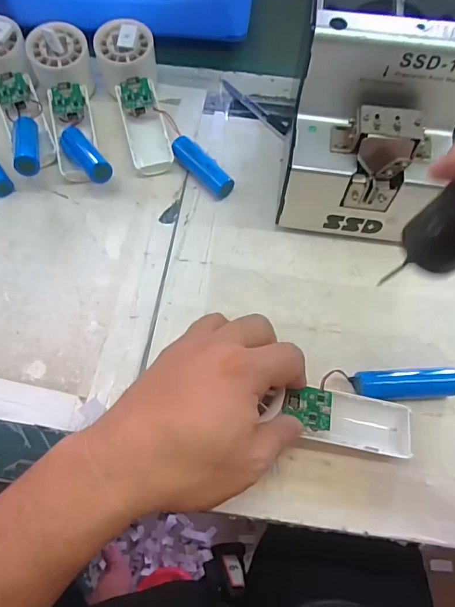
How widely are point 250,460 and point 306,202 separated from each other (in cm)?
22.5

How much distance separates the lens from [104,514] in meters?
0.20

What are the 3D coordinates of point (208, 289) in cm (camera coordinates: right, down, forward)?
(-1.6, -1.2, 36.6)

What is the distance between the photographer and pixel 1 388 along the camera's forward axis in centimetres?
32.4

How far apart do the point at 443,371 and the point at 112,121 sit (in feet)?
1.27

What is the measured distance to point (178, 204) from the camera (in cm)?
40.4

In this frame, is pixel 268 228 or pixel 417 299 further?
pixel 268 228

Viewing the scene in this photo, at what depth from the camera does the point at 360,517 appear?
291 mm

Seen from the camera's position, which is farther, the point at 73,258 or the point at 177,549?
the point at 177,549

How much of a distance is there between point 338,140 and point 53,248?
0.26 metres

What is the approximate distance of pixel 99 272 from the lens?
0.37 m

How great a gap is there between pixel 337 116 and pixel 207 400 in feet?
0.81

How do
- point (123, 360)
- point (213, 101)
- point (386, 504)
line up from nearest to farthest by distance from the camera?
1. point (386, 504)
2. point (123, 360)
3. point (213, 101)

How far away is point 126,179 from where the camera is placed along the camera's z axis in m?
0.41

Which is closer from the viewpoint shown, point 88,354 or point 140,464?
point 140,464

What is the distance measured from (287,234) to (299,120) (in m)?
0.10

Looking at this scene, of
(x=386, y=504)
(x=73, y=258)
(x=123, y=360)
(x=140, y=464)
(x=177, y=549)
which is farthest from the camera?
(x=177, y=549)

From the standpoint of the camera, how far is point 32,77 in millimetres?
433

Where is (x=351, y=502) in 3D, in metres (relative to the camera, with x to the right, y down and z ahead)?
(0.086, 0.139, 0.295)

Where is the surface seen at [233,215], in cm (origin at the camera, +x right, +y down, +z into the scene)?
(0.5, -8.2, 40.0)

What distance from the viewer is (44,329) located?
1.140 feet

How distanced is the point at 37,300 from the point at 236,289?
16.8 cm

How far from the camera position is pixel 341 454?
308 mm
